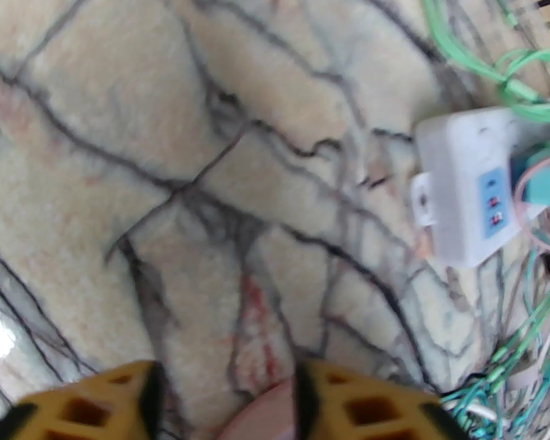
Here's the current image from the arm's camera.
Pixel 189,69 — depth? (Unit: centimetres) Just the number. 13
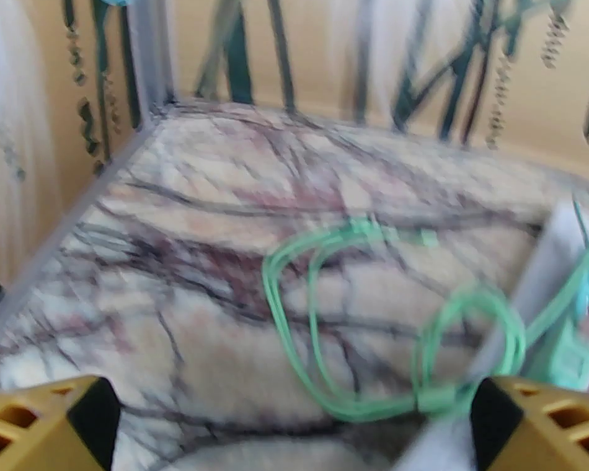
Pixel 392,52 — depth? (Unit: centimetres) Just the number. 39
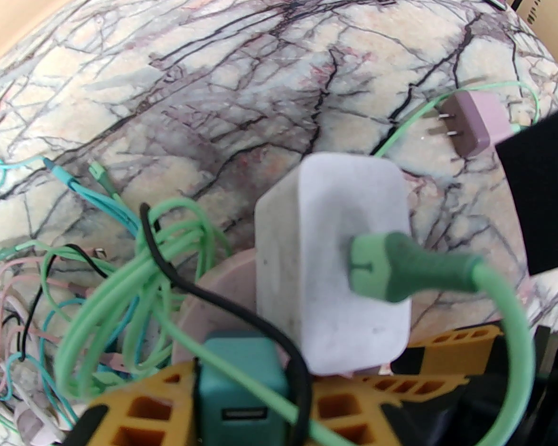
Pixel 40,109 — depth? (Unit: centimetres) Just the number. 20
